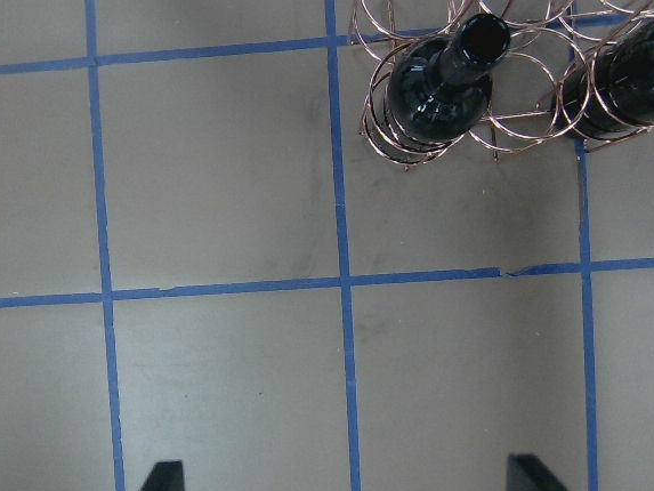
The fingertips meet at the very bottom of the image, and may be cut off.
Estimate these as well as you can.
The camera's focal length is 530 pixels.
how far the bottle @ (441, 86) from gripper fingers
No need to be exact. 10 inches
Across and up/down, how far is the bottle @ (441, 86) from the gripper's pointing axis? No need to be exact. right: 3 inches, up: 6 inches
